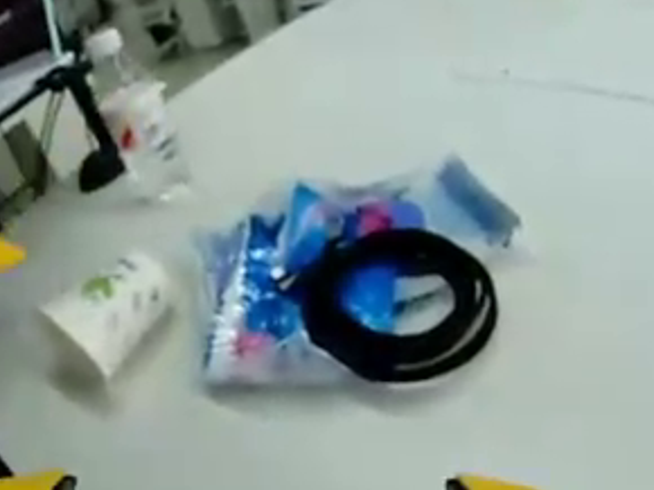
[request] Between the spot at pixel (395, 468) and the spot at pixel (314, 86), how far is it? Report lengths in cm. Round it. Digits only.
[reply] 51
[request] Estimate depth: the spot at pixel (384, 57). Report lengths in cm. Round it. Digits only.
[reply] 64
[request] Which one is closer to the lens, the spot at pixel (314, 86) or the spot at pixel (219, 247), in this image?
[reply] spot at pixel (219, 247)
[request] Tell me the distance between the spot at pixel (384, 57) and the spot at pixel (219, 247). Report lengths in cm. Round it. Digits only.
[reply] 43
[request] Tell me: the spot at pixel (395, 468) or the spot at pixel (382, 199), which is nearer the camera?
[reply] spot at pixel (395, 468)
